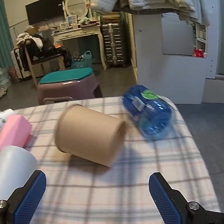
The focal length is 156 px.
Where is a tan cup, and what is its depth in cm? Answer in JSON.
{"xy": [90, 134], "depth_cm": 20.9}
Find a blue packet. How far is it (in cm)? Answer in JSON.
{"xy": [148, 115], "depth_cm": 24.8}
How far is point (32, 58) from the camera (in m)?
1.656
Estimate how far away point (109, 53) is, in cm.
208.3
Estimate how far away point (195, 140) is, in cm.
89.9
